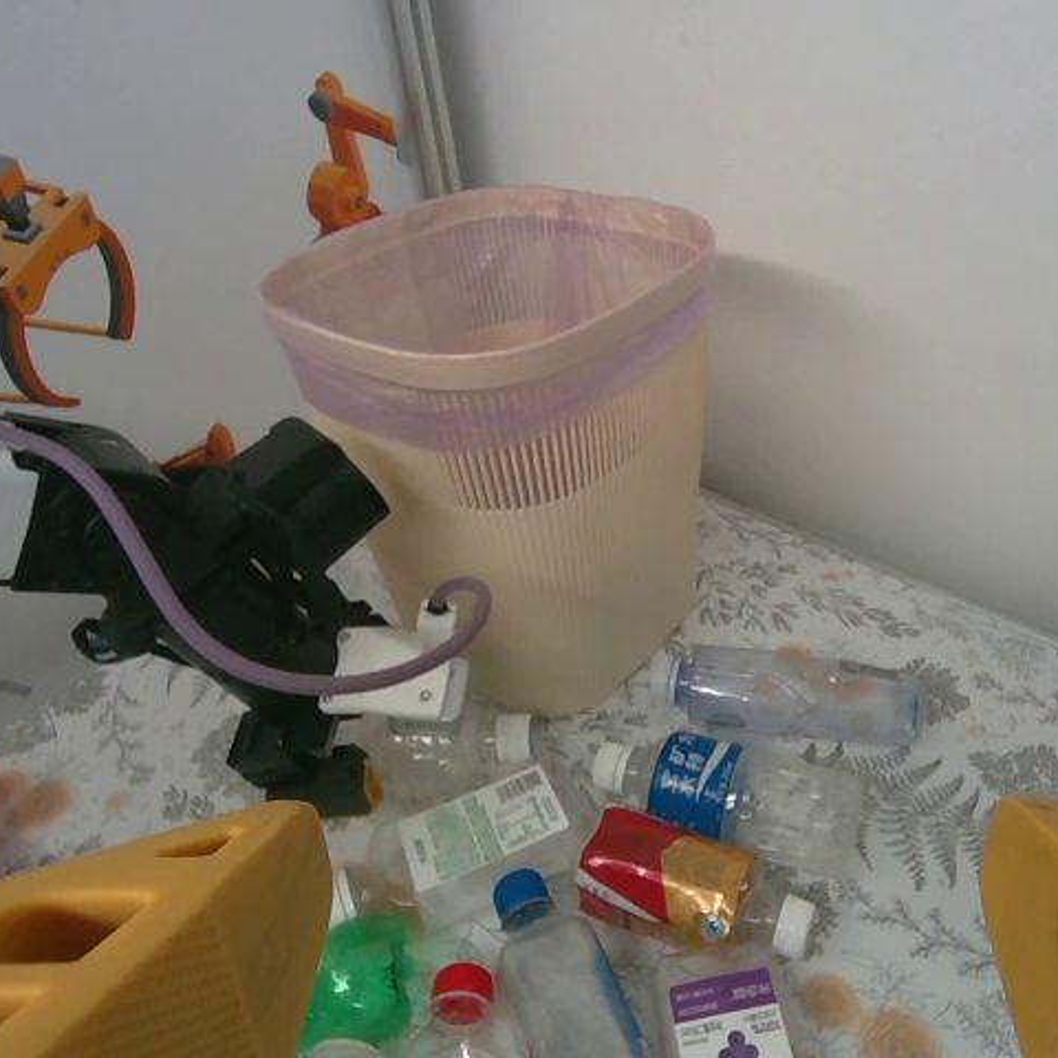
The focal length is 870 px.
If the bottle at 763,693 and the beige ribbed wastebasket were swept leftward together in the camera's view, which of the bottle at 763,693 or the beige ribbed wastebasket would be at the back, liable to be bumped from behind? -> the bottle
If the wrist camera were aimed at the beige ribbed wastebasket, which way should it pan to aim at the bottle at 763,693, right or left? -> right
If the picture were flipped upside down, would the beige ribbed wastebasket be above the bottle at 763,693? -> no
